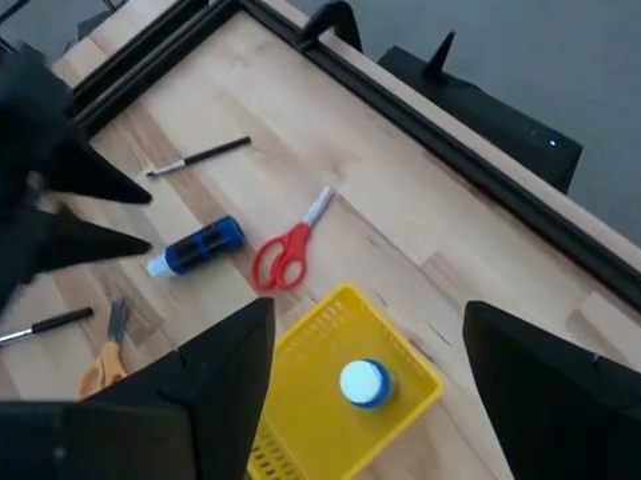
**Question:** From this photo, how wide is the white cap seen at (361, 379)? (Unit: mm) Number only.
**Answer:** 28

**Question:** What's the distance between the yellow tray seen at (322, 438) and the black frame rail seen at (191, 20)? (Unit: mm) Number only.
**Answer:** 552

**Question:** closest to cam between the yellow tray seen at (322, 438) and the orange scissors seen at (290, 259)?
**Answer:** yellow tray

